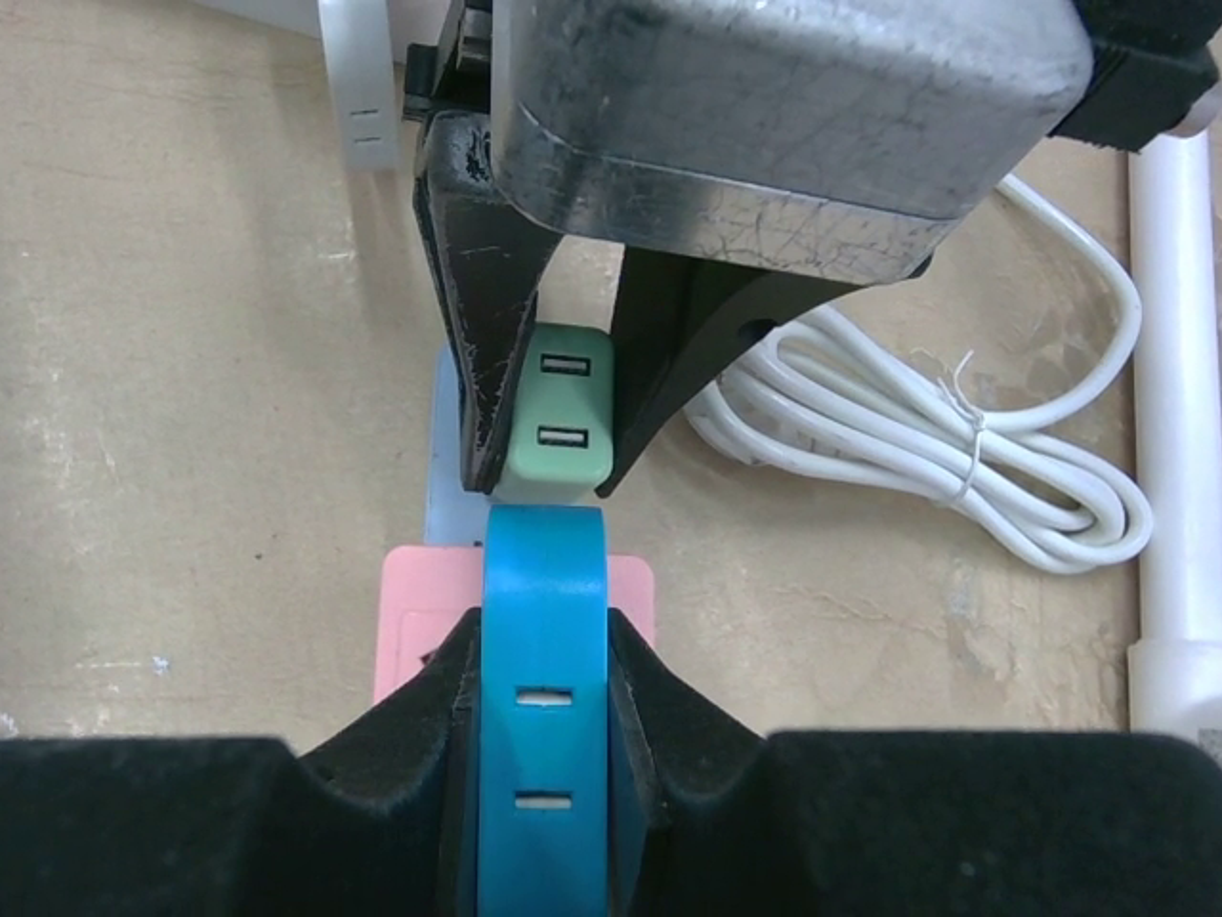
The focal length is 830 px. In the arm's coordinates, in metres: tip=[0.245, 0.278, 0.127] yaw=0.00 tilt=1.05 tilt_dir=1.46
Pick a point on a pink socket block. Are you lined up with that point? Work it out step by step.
Pink socket block: pixel (432, 574)
Where the gripper would land if lowered straight down: (485, 637)
Offset right in the image ~ -0.020 m
Offset up in the image ~ 0.010 m
Image right, in the arm's axes = (cos(yaw), sin(yaw)) = (cos(0.00), sin(0.00)) = (1.000, 0.000)
Image up, in the arm's axes = (-sin(yaw), cos(yaw)) = (0.000, 1.000)
Move = offset right * image right + offset up * image up = -0.020 * (1.000, 0.000) + 0.010 * (0.000, 1.000) = (-0.020, 0.010) m
Goal = tip + move = (0.245, 0.278) + (-0.020, 0.010) = (0.225, 0.288) m
Distance to move = sqrt((-0.020)**2 + 0.010**2) = 0.022 m
Lined up (within 0.02 m)? 0.022 >= 0.02, so no
